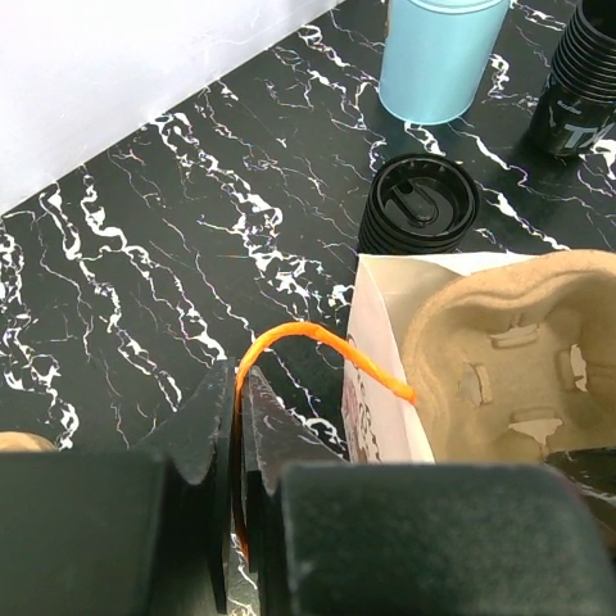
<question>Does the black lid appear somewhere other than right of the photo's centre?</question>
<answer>no</answer>
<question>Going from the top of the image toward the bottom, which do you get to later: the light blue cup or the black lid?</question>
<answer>the black lid</answer>
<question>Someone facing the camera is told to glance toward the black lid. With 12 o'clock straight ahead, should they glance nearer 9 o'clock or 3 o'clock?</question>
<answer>9 o'clock</answer>
